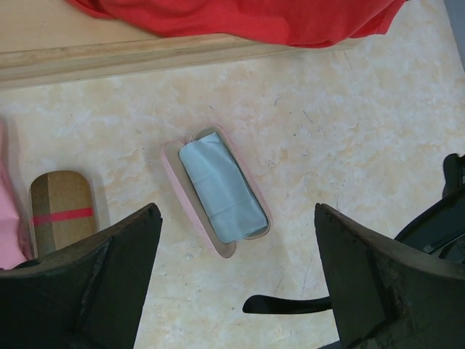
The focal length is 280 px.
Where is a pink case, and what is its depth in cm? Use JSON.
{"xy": [183, 187], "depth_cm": 33.4}
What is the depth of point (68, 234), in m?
0.301
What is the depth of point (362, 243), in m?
0.093
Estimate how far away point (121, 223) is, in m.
0.114
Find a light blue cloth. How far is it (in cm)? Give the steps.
Position in the image: (231, 206)
Edges: (198, 140), (246, 236)
Span in pixels = sqrt((246 - 198)^2 + (236 - 140)^2) = 107 px
True span ≈ 13.9 cm
Distance from the camera = focal length * true span / span in pixels = 280 * 13.9 / 107 = 36.4 cm
